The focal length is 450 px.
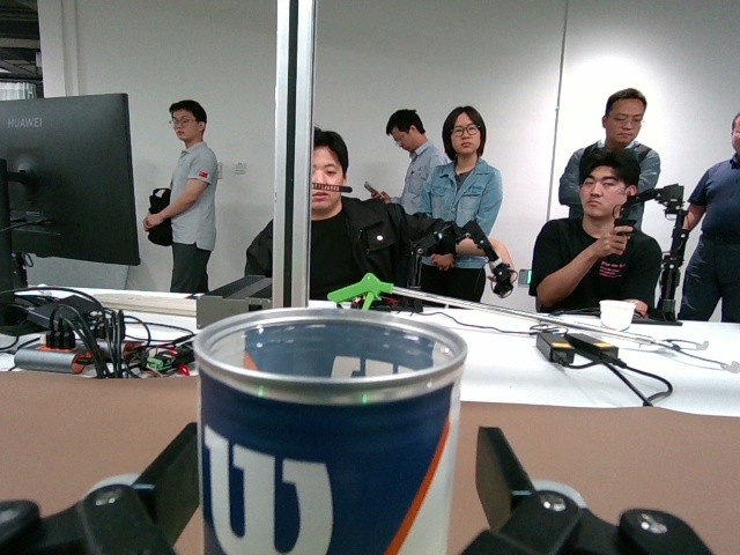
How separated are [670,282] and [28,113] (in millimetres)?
1568

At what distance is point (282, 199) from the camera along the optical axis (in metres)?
0.533

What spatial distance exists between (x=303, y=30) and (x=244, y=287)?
0.422 meters

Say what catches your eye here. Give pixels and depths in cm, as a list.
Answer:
- upright can (330, 439): 9.4 cm

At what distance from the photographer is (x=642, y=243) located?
4.922 feet

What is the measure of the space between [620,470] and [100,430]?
54.6 cm

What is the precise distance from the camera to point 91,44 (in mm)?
3326

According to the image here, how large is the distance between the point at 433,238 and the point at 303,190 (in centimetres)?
91.4

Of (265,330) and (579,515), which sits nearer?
(579,515)

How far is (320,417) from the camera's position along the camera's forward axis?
93 millimetres

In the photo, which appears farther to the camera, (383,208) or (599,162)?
(383,208)

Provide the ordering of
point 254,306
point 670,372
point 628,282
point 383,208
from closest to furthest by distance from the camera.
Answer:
point 254,306, point 670,372, point 628,282, point 383,208

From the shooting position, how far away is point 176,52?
10.917 feet

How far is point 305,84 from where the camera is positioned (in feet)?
1.694

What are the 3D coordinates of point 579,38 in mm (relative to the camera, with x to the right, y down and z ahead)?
(1509, -1781, 3247)

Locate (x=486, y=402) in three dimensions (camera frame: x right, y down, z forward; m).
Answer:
(0.151, 0.162, 0.602)

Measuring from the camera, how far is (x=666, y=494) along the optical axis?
1.350ft

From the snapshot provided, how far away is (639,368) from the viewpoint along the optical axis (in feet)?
2.632
